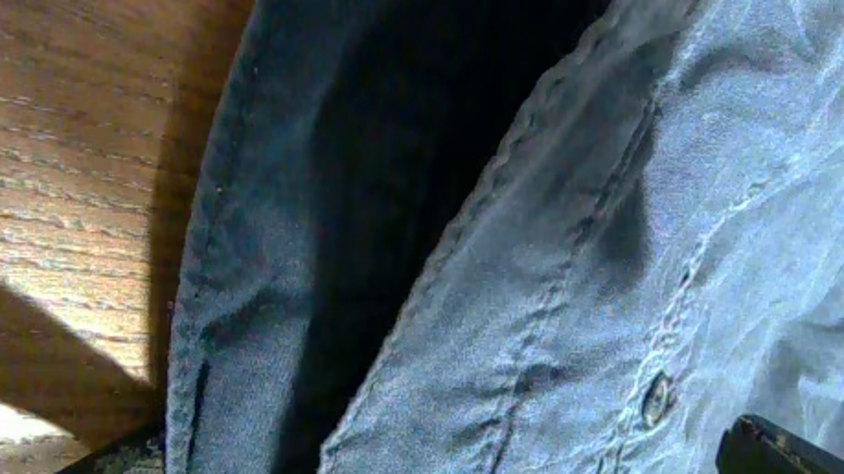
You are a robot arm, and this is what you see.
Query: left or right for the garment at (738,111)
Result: Right.
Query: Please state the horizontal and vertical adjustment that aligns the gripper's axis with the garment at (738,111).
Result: 59 millimeters right, 42 millimeters up.
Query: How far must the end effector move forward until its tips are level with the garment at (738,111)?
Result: 48 millimeters.
